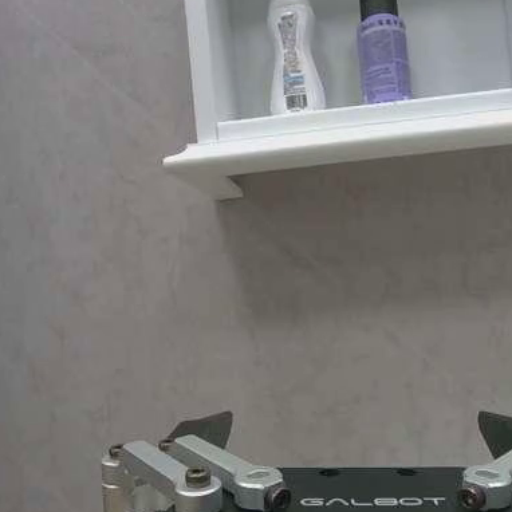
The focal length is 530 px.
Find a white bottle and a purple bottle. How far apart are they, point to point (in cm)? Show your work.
White bottle: pixel (298, 89), depth ≈ 45.9 cm
Purple bottle: pixel (382, 38), depth ≈ 45.9 cm
Difference across the image ≈ 8.7 cm
Depth difference = 45.9 - 45.9 = 0.0 cm
Straight-line distance = √(difference across the image² + depth difference²) = √(8.7² + 0.0²) = 8.7 cm
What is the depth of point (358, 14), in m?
0.513
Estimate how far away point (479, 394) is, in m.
0.514
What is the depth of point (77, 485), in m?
0.551
